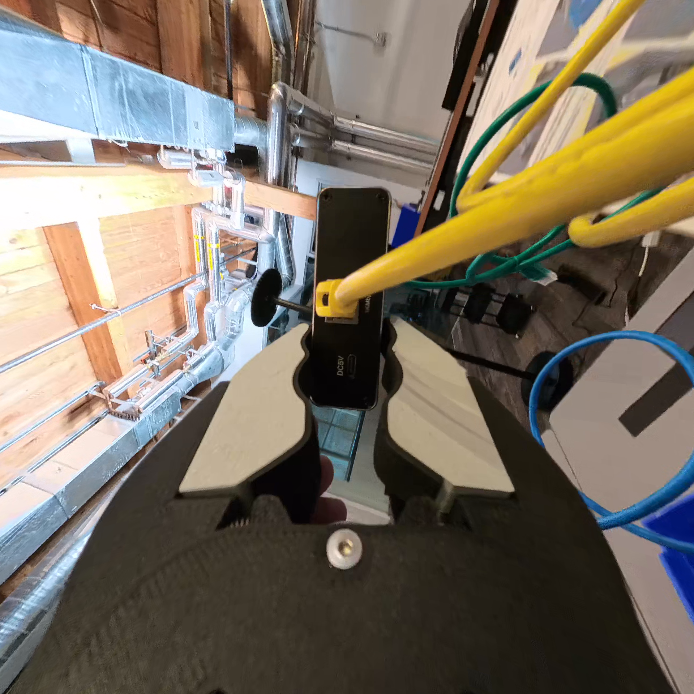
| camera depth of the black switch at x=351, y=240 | 10.6 centimeters |
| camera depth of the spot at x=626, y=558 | 44.7 centimeters |
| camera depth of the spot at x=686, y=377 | 43.7 centimeters |
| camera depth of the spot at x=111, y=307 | 227.1 centimeters |
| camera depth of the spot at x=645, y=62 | 29.7 centimeters |
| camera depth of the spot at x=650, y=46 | 29.2 centimeters |
